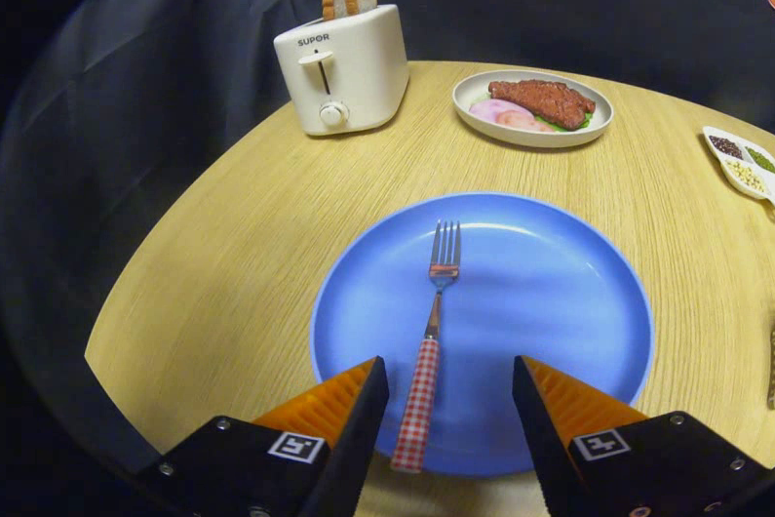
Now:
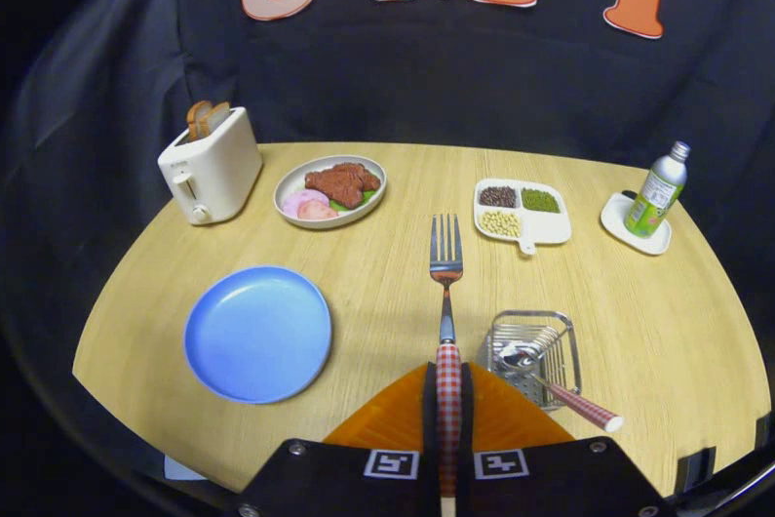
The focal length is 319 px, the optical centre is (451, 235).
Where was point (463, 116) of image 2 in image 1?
[649, 59]
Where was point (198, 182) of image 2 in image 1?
[339, 67]
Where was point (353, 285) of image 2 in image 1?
[618, 229]
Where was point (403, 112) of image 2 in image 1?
[581, 44]
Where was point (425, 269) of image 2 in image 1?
[697, 218]
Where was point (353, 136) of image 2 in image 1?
[521, 62]
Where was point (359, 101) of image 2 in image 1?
[528, 26]
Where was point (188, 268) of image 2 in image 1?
[303, 193]
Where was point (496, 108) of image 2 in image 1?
[684, 57]
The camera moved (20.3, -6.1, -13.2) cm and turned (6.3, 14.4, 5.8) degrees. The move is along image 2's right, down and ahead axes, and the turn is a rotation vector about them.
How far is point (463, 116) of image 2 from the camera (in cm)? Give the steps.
Same point in image 1: (649, 59)
Lens distortion: too large to triangulate
Depth ≈ 71.1 cm
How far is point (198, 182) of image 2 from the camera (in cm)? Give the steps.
Same point in image 1: (339, 67)
Lens distortion: too large to triangulate
Depth ≈ 38.8 cm
